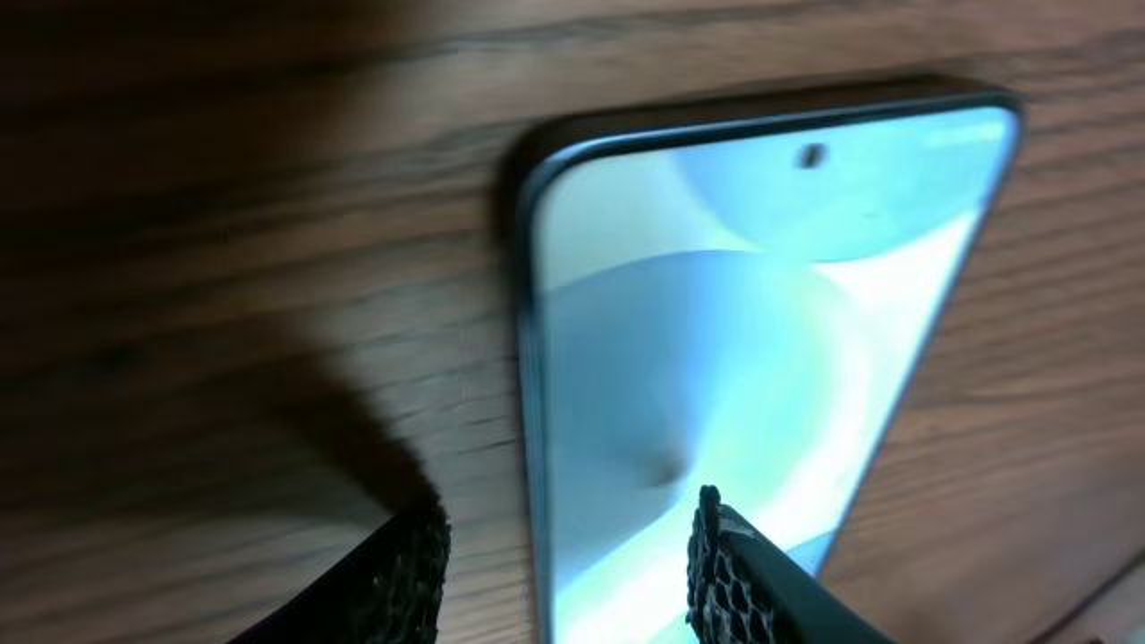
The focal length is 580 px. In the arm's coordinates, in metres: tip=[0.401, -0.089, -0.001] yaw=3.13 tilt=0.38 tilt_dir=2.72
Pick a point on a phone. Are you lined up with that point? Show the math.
Phone: at (745, 229)
Going straight down, the gripper lands at: (562, 513)
Error right in the image ≈ 0.026 m
Error up in the image ≈ 0.048 m
Image right, in the arm's axes = (cos(yaw), sin(yaw)) = (cos(3.13), sin(3.13)) = (-1.000, 0.012)
Image up, in the arm's axes = (-sin(yaw), cos(yaw)) = (-0.012, -1.000)
Move = error right * image right + error up * image up = 0.026 * (-1.000, 0.012) + 0.048 * (-0.012, -1.000) = (-0.027, -0.048) m
New position = tip + move = (0.401, -0.089) + (-0.027, -0.048) = (0.374, -0.137) m
Length of the move = sqrt((-0.027)^2 + (-0.048)^2) = 0.055 m
Lined up (within 0.02 m)? 0.055 >= 0.02, so no
